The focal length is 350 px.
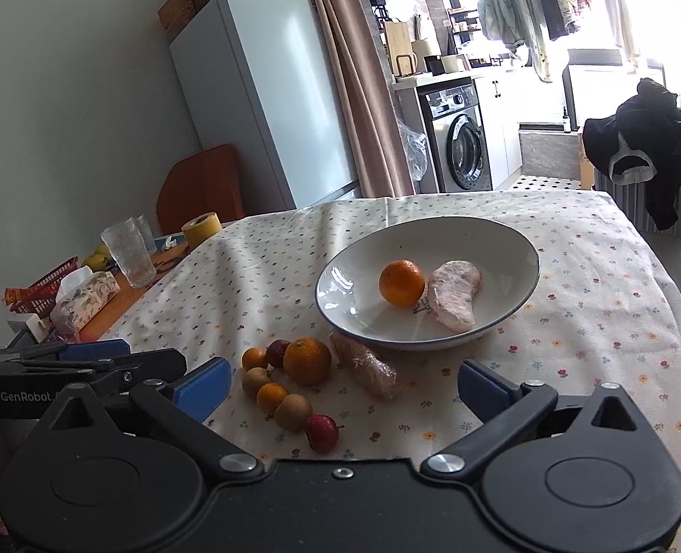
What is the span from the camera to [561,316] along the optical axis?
0.808 feet

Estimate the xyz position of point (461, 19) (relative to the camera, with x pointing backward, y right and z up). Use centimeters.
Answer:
(-208.8, 93.2, 199.0)

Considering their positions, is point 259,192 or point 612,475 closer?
point 612,475

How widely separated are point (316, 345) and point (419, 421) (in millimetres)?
98

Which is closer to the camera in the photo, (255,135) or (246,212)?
(255,135)

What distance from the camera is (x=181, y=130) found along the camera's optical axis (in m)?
1.30

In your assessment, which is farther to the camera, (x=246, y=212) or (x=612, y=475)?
(x=246, y=212)

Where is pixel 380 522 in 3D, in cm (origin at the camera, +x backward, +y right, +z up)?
(-4.3, 0.6, -3.6)

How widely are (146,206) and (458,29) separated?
8.154 feet

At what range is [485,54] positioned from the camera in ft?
6.79

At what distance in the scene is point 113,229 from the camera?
539 mm

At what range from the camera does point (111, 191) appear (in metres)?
1.15

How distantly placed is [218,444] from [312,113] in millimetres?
1230

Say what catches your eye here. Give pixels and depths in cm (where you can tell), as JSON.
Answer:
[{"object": "glass", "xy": [130, 257]}, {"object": "white bowl", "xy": [427, 221], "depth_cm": 38.4}, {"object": "tissue pack", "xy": [88, 295], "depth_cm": 52.1}, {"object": "red basket", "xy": [48, 281]}]

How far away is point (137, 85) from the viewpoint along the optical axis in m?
1.11

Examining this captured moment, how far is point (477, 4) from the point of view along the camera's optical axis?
1.46m

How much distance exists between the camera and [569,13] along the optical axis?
1.12 m

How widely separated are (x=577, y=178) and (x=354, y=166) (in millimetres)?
1857
